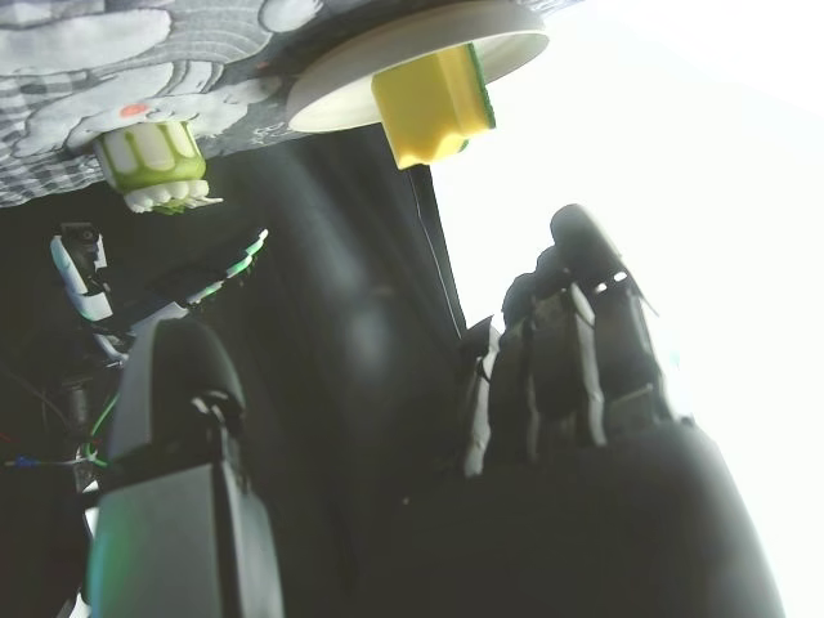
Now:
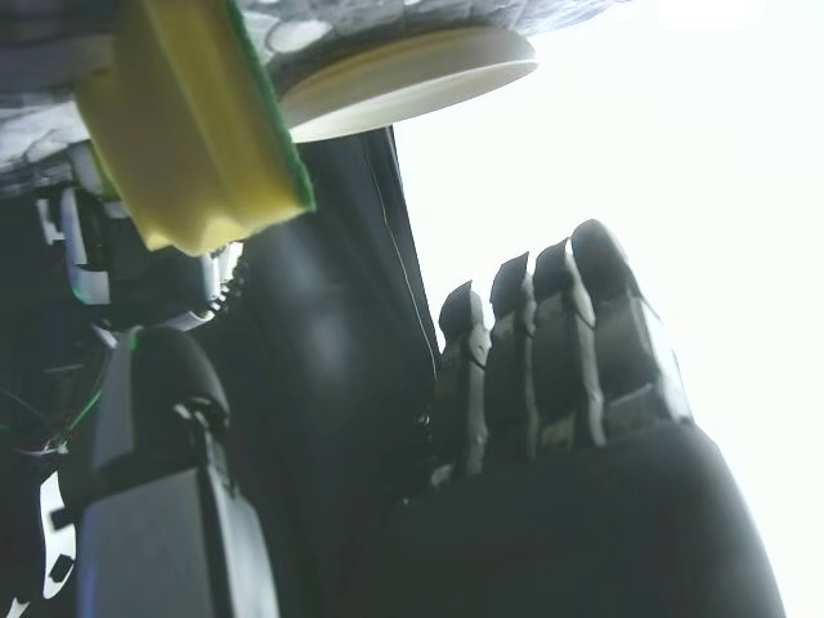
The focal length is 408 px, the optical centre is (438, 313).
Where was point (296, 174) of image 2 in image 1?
moved
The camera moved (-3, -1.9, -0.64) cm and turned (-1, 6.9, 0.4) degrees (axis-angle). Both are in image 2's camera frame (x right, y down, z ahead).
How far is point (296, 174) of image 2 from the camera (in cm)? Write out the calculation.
Same point in image 1: it moved, so can't triangulate
Estimated depth ~ 13.4 cm
